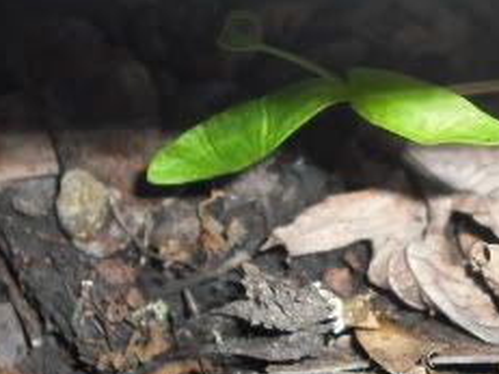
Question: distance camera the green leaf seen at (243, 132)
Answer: 24.4 centimeters.

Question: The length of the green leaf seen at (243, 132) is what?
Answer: 3.6 centimeters end to end.

